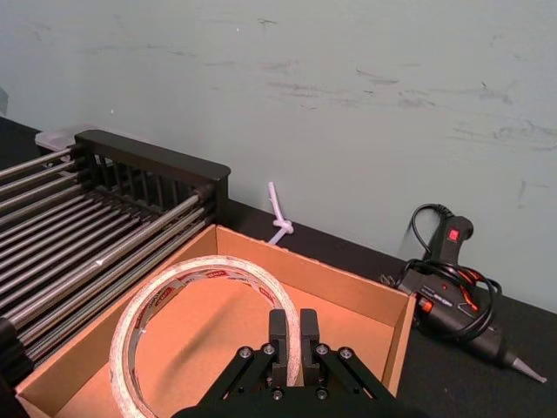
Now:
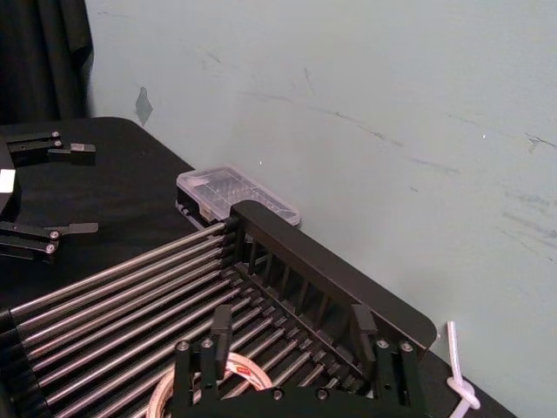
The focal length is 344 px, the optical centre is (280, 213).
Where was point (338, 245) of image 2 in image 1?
hidden
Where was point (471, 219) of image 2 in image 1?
[253, 96]
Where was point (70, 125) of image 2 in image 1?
out of view
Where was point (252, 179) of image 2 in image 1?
[110, 128]
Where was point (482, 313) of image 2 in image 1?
[284, 166]
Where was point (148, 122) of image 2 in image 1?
[8, 109]
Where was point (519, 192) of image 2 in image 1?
[269, 63]
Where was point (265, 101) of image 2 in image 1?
[97, 53]
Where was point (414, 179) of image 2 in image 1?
[212, 80]
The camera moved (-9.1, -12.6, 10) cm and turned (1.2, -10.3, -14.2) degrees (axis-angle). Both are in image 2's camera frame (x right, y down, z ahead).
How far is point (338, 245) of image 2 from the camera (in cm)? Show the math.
Match in image 1: hidden, so can't triangulate
Depth ≈ 40.6 cm
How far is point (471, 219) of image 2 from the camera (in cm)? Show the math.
Match in image 1: (253, 96)
Lens distortion: small
With the camera's turn undone = (253, 96) rotated by (-1.2, 10.3, 14.2) degrees = (343, 107)
Parallax in x = 343 - 471 = -128 px
Pixels from centre = 343 - 280 = 63 px
Depth = (focal length × move right - pixels from centre × move ahead) / parallax = (344 × (-9.1) - 63 × 10) / (-128) = (-3130.4 - 630) / (-128) = -3760.4 / (-128) = 29.4 cm
